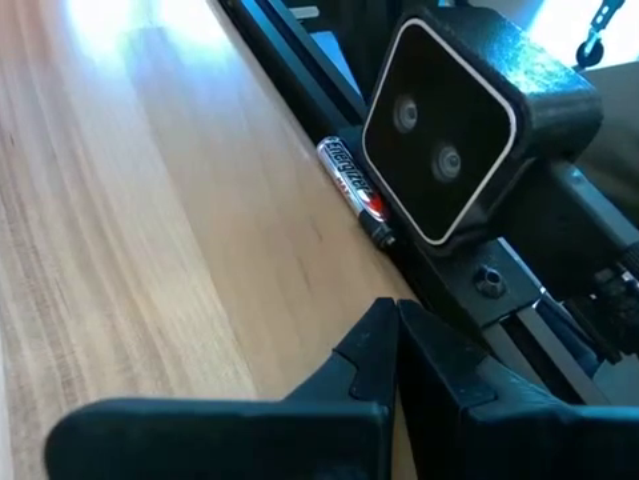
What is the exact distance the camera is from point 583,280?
87mm

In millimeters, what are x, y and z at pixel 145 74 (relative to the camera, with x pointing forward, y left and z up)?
(154, 61, 58)

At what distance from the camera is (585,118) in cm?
8.5

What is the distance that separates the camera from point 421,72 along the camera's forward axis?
0.321 ft

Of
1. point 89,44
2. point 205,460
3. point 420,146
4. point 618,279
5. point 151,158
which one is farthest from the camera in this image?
point 89,44

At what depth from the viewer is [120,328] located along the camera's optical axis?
0.325ft

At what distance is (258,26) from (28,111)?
8.7cm

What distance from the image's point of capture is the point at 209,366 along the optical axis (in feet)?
0.316

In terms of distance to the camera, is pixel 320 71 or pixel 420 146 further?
pixel 320 71

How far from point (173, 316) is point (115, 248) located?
0.99 inches

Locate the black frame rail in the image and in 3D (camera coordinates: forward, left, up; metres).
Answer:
[310,74], at (0.160, 0.003, 0.061)

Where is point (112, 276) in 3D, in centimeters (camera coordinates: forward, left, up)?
(10.6, 5.0, -0.9)

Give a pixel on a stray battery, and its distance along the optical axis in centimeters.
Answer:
(354, 191), 12.5 centimeters

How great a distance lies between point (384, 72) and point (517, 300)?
0.228 feet

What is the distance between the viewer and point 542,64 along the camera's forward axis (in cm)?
8.8

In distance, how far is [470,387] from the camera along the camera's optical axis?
61mm

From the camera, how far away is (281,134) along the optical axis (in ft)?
0.476

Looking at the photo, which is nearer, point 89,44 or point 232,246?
point 232,246
